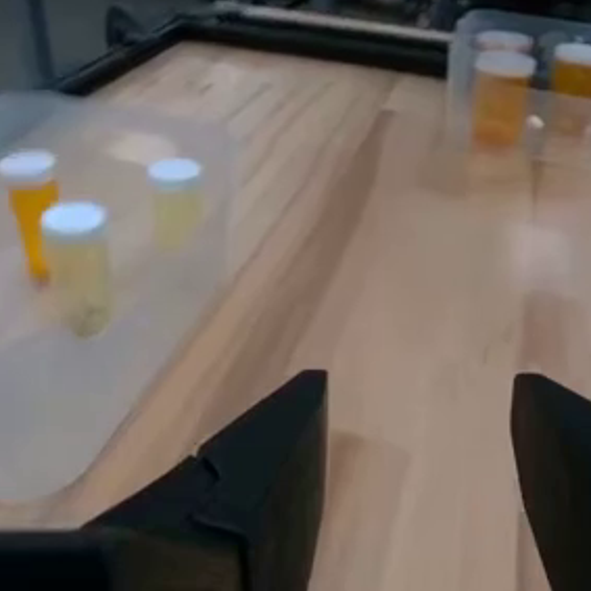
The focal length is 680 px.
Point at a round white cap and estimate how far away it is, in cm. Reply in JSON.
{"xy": [74, 220], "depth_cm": 29.7}
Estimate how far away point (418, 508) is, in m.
0.286
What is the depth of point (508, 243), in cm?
45.3
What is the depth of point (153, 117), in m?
0.367
